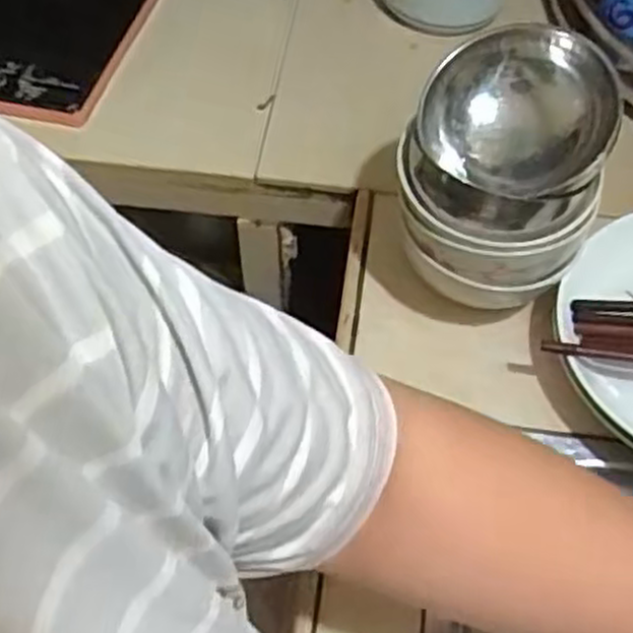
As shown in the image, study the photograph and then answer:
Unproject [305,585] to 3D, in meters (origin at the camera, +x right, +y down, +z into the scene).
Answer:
(-0.005, 0.146, 0.439)

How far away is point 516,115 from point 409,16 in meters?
0.290

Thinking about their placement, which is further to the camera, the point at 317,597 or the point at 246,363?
the point at 317,597

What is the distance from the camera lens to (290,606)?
438mm

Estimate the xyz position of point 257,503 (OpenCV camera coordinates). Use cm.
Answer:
(-1.8, 6.0, 26.1)

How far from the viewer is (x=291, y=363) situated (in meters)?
0.264

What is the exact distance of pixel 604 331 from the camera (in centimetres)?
50.3

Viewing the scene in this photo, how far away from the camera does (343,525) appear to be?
11.58 inches

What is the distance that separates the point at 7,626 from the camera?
0.577 ft

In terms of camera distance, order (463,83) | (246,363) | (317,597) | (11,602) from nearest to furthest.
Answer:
1. (11,602)
2. (246,363)
3. (317,597)
4. (463,83)

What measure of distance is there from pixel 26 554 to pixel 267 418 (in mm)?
89

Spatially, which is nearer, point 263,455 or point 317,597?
point 263,455

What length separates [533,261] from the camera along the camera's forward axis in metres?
0.459

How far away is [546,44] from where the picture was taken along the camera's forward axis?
460 mm

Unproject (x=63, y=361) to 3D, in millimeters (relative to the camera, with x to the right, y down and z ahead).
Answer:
(-56, 10, 184)

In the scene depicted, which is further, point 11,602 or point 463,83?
point 463,83

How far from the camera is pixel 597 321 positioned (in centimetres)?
50.5

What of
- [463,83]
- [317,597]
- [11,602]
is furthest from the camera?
[463,83]

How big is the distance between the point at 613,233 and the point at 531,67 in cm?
14.8

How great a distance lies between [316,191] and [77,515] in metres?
0.464

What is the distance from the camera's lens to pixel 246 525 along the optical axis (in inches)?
10.61

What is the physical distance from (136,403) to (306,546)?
114 millimetres
